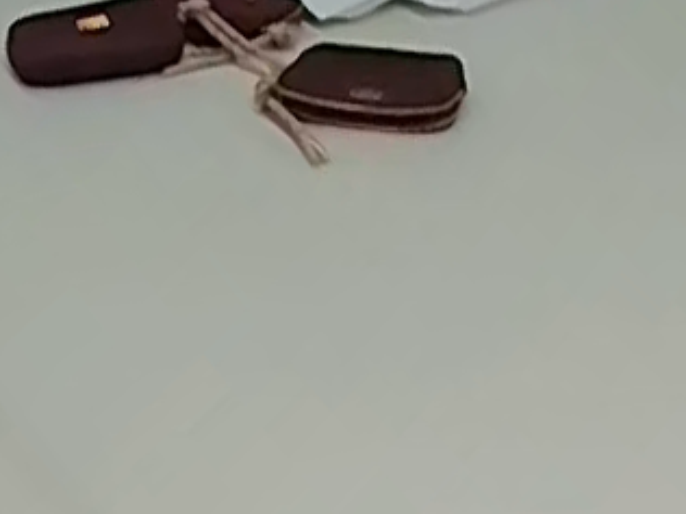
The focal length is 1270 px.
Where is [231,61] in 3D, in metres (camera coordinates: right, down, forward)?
(-0.075, -0.131, 0.855)

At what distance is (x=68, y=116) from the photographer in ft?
2.738

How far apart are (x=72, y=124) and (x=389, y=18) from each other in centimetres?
24.3

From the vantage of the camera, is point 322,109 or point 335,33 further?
point 335,33

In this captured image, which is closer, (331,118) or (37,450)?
(331,118)

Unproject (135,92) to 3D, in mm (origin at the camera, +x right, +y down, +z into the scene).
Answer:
(-136, -108, 836)

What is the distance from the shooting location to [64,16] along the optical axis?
0.870 metres

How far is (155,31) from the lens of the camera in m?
0.867

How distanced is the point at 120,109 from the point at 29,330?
0.155m

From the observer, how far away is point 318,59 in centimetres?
83.3

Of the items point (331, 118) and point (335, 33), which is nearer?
point (331, 118)

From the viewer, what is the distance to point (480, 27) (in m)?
0.889

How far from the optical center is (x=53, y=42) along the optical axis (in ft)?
2.790

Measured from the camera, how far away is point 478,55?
843 millimetres

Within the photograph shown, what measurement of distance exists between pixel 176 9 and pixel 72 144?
0.134 meters

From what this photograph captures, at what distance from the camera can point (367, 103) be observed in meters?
0.794

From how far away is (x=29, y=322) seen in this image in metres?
0.824

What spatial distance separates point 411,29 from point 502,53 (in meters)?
0.083

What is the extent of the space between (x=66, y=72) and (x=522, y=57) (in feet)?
0.989

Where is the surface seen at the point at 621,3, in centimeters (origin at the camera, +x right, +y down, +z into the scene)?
(20.3, -18.5, 91.7)
